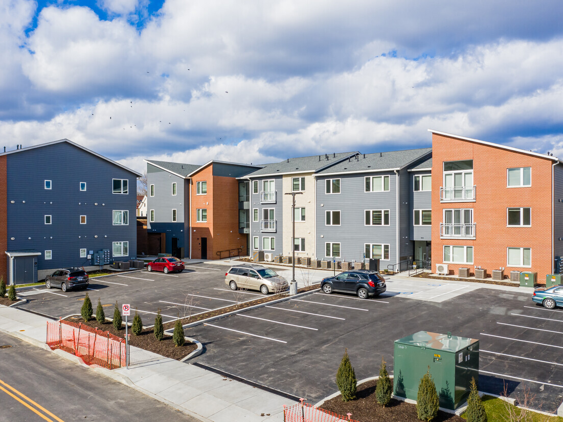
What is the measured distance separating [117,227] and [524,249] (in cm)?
3763

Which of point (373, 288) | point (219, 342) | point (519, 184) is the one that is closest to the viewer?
point (219, 342)

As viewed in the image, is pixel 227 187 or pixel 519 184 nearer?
pixel 519 184

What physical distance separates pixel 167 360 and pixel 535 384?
1295 centimetres

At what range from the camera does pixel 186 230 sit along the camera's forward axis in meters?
52.8

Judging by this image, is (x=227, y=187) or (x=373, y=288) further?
(x=227, y=187)

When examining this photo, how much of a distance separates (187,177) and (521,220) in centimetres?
3592

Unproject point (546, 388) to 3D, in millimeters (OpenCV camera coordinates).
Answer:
(8417, 5637, 13774)

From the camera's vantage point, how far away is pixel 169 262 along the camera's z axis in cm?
3988

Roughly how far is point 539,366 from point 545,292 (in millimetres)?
11151

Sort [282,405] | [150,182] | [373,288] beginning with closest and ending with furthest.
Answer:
[282,405] < [373,288] < [150,182]

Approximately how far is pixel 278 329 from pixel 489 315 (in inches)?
458

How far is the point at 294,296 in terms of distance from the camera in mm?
28246

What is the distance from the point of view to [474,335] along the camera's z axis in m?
19.5

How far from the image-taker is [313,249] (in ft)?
149

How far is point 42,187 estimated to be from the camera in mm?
38090

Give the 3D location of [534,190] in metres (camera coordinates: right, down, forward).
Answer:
(19.60, -1.60, 33.54)

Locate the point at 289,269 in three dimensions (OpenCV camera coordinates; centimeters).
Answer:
(74, 581, 4231)

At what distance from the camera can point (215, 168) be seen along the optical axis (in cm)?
5076

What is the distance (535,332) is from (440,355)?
11.4 meters

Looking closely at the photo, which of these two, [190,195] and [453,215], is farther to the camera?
[190,195]

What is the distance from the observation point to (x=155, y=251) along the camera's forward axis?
56429mm

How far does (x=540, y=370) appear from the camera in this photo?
1539 centimetres
